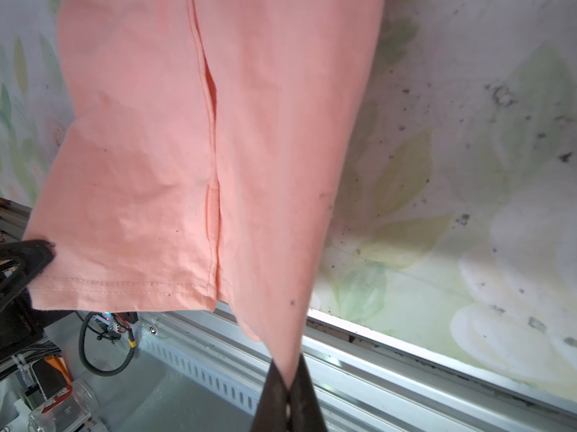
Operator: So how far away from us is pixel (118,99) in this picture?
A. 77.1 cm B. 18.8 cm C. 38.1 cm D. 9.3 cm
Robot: B
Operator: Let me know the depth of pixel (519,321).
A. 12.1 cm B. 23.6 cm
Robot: A
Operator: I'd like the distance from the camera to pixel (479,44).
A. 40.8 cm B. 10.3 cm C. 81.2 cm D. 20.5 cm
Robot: B
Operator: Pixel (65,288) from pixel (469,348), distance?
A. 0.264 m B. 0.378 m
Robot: A
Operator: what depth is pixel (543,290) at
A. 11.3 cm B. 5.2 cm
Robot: A
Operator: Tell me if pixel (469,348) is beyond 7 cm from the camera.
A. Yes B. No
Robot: A
